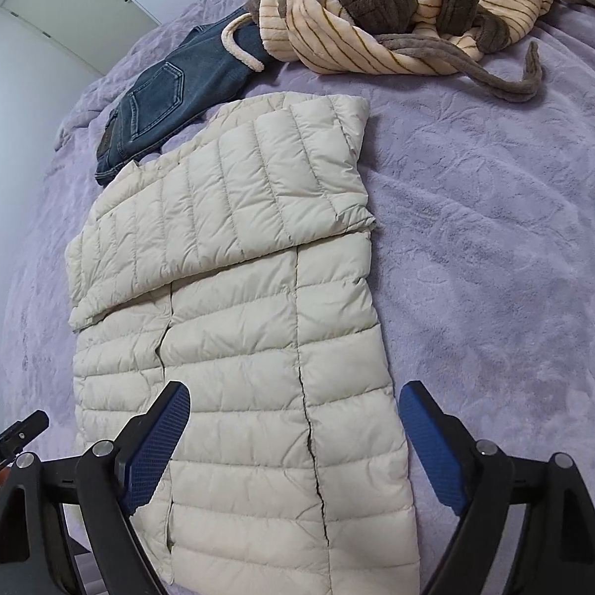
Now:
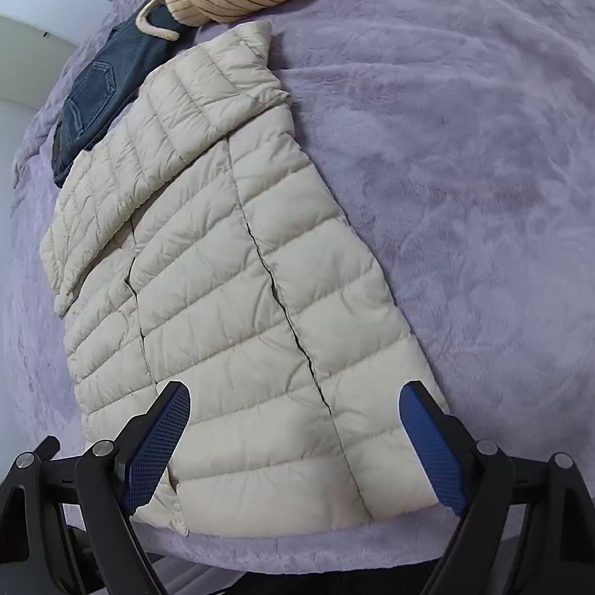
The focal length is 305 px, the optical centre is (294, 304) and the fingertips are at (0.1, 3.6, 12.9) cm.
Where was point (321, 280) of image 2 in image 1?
[354, 451]
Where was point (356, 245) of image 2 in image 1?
[394, 425]
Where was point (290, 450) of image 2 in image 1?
[287, 561]
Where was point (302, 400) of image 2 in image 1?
[308, 530]
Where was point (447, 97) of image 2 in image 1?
[527, 281]
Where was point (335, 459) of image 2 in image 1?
[321, 577]
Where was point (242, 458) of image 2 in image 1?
[244, 554]
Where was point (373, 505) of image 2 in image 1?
out of view
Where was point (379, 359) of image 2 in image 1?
[380, 520]
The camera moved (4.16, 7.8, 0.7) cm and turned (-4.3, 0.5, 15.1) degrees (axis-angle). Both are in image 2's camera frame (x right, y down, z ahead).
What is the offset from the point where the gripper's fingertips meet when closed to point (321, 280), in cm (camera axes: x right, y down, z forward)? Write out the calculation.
Match in image 1: (354, 451)
Lens distortion: too large to triangulate
Estimated depth ≈ 17.2 cm
Right of the camera = (x - centre x) × depth / focal length = (321 - 294) × 17.2 / 305 = 1.5 cm
Down from the camera = (y - centre y) × depth / focal length = (280 - 304) × 17.2 / 305 = -1.4 cm
Offset = (right, down, depth) - fingertips = (1.5, -1.4, 17.2) - (0.1, 3.6, 12.9) = (1.4, -5.0, 4.3) cm
Would the fingertips close on that exact spot? no
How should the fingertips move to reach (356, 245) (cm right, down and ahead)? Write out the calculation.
Match in image 1: (394, 425)
Lens distortion: too large to triangulate
Estimated depth ≈ 17.1 cm
Right of the camera ≈ 3.6 cm
Down from the camera ≈ -3.4 cm
Offset = (right, down, depth) - fingertips = (3.6, -3.4, 17.1) - (0.1, 3.6, 12.9) = (3.5, -7.0, 4.2) cm
Would the fingertips close on that exact spot? no
